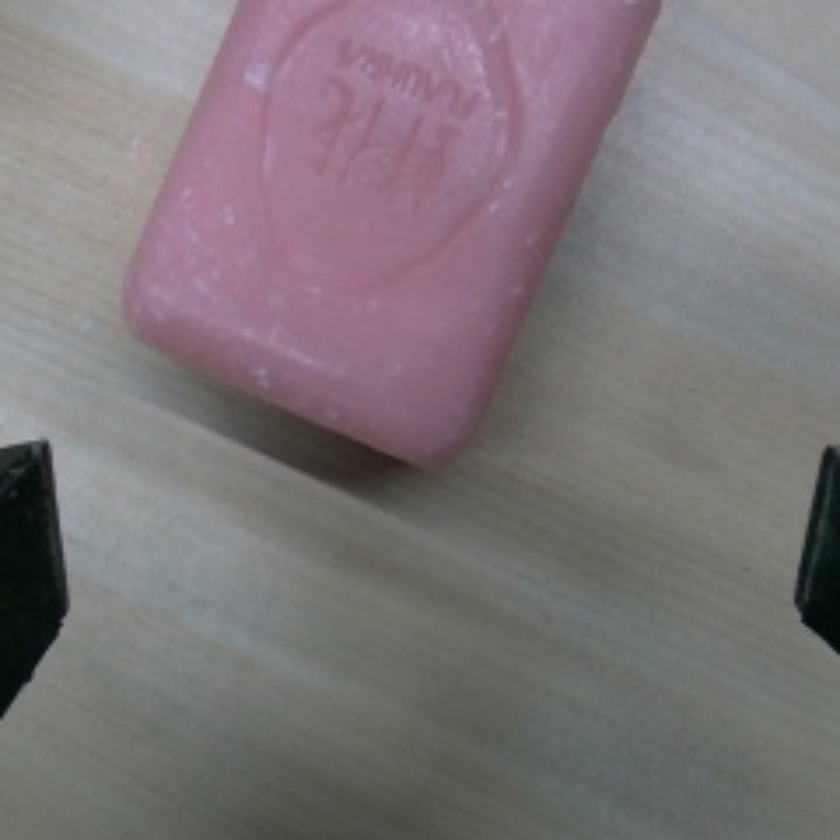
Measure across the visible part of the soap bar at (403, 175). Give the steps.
Physical size ≈ 5.0 cm
Opposite edges: (204, 87), (553, 242)
Apparent size = sqrt((553 - 204)^2 + (242 - 87)^2) = 382 px
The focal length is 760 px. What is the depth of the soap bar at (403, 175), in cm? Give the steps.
Distance from the camera = focal length * physical size / apparent size = 760 * 5.0 / 382 = 9.9 cm
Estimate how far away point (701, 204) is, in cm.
12.6
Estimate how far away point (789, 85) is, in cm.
12.4
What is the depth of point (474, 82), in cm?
9.7
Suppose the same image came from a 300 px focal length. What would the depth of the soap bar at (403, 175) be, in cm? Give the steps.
Distance from the camera = focal length * physical size / apparent size = 300 * 5.0 / 382 = 3.9 cm
